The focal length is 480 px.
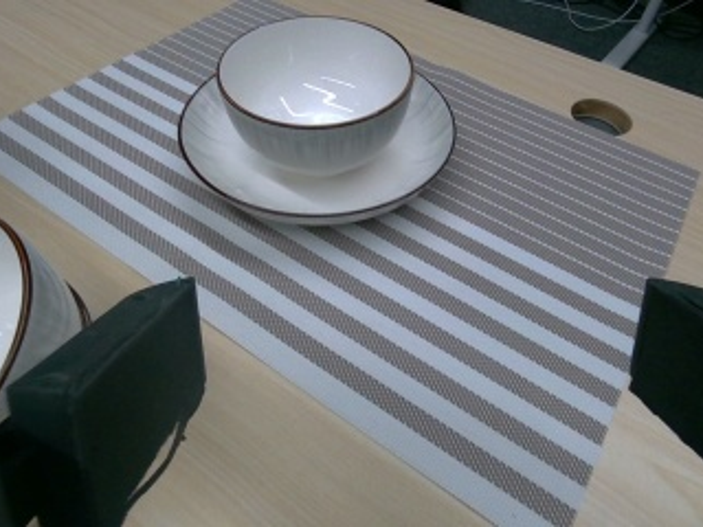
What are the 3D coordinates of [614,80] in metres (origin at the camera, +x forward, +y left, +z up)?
(0.417, -0.237, 0.166)

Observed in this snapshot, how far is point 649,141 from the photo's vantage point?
14.36 inches

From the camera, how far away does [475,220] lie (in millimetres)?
310

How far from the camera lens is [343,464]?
22.0 cm

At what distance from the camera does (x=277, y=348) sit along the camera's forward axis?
0.255 meters

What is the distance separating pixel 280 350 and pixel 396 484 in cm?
8.8

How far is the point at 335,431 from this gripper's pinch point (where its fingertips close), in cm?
14.0

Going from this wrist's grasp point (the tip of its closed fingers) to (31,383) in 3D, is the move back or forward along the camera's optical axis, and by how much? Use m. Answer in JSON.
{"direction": "back", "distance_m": 0.054}

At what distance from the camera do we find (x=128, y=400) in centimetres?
6.7

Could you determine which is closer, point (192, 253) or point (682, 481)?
point (682, 481)

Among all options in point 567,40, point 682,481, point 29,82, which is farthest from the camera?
point 567,40

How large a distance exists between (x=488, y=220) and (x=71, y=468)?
0.285 meters

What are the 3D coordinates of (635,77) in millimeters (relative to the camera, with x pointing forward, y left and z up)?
(420, -259, 169)

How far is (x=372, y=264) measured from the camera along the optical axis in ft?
0.945

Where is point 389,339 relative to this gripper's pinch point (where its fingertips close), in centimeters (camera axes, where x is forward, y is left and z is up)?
(14.6, -0.7, -3.5)

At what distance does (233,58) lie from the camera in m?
0.289

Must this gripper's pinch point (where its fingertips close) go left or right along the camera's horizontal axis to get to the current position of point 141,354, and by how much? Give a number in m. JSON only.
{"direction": "left", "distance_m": 0.045}

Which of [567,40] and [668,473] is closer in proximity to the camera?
[668,473]

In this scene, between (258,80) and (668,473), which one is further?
(258,80)

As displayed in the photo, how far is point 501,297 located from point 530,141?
0.493ft

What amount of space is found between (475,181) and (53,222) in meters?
0.276

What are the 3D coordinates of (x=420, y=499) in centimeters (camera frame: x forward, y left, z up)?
(21.1, -3.1, -10.5)

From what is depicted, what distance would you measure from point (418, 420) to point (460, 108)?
25.9 cm

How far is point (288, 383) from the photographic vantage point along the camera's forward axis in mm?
243

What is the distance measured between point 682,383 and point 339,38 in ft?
0.964

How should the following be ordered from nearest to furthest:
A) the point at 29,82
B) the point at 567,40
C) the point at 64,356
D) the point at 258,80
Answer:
the point at 64,356 → the point at 258,80 → the point at 29,82 → the point at 567,40

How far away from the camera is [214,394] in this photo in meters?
0.240
